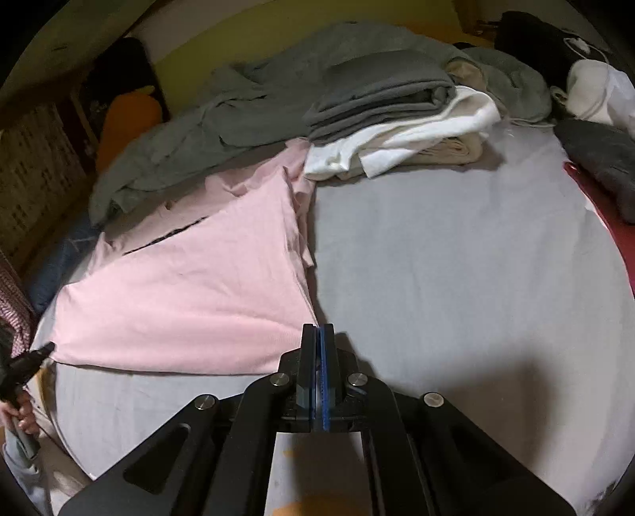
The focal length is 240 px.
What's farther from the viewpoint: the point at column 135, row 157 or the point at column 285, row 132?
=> point at column 135, row 157
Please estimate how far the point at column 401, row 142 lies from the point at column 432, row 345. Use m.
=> 0.184
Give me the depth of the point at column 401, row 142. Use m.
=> 0.200
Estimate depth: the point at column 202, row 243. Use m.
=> 0.207
